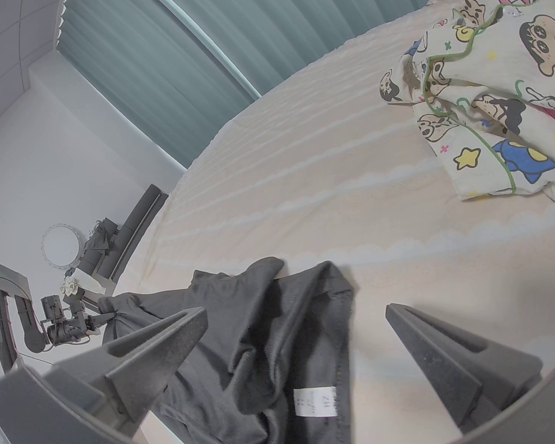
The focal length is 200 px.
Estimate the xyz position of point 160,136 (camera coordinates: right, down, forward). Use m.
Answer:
(-1.418, -0.996, 2.035)

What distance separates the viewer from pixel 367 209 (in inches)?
6.40

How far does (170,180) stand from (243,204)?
2.43 meters

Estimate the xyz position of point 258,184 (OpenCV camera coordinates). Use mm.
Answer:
(-34, -66, 341)

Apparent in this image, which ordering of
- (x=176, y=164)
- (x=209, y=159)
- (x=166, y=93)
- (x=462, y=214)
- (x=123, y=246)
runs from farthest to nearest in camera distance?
(x=176, y=164), (x=123, y=246), (x=166, y=93), (x=209, y=159), (x=462, y=214)

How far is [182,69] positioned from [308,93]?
1572 mm

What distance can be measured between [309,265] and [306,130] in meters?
0.27

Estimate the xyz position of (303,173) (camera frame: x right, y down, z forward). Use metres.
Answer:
(0.036, -0.067, 0.264)

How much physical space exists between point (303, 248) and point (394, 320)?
118 mm

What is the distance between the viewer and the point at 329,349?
11.6 centimetres

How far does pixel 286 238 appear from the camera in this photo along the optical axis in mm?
213

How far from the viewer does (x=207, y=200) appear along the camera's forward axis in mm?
488

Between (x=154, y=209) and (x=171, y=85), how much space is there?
1324 mm

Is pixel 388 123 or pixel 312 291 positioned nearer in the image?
pixel 312 291

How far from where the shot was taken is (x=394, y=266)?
122 millimetres

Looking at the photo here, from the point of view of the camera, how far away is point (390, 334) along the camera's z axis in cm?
10.1

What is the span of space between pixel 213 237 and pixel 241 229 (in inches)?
3.23

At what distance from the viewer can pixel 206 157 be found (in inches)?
37.81

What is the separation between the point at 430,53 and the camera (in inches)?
4.34

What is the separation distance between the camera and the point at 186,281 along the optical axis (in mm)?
323

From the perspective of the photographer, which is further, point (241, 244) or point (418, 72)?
point (241, 244)

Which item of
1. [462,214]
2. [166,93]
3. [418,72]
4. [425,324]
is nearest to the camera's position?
[425,324]

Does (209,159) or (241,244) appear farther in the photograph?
(209,159)
